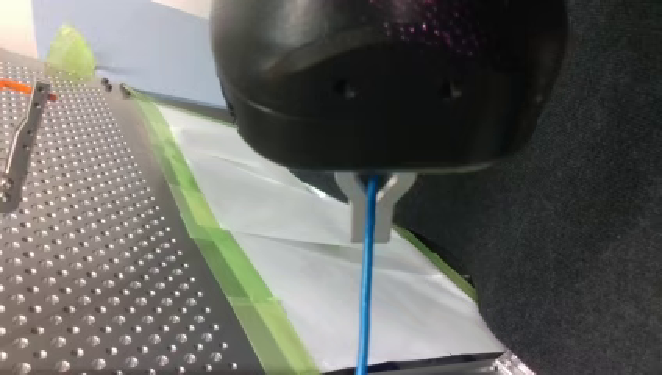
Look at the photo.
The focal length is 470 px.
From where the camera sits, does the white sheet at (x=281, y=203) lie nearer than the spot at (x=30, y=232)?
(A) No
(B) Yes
(A)
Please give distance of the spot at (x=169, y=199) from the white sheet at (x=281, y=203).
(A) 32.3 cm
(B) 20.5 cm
(B)
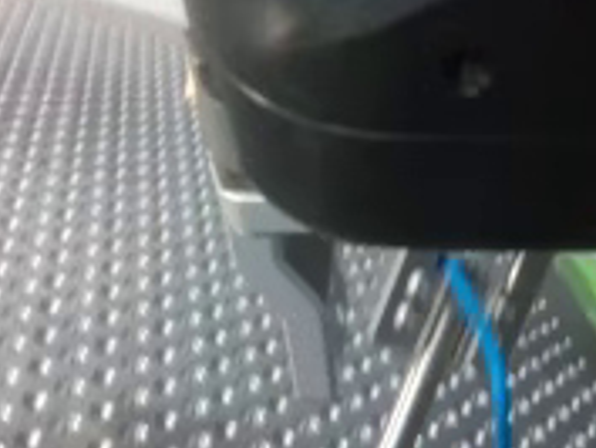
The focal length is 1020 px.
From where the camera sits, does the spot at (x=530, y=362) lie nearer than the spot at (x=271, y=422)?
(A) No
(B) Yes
(A)
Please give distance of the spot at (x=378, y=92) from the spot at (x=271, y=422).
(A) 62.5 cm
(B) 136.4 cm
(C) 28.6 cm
(C)
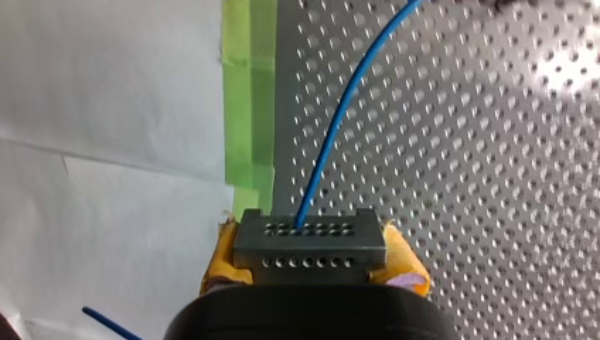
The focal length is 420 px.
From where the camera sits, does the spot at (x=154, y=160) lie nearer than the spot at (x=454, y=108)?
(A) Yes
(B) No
(B)
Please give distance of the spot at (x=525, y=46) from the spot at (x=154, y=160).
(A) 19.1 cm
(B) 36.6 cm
(B)
